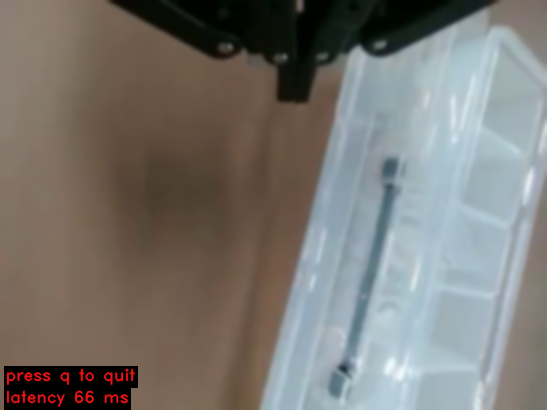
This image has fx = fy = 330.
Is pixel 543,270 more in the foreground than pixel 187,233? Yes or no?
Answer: no
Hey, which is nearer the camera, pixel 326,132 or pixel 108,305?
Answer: pixel 108,305
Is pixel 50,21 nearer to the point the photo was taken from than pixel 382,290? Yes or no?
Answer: yes
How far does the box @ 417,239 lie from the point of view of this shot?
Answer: about 20.9 cm
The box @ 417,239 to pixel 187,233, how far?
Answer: about 14.7 cm
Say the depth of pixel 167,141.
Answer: about 20.2 cm
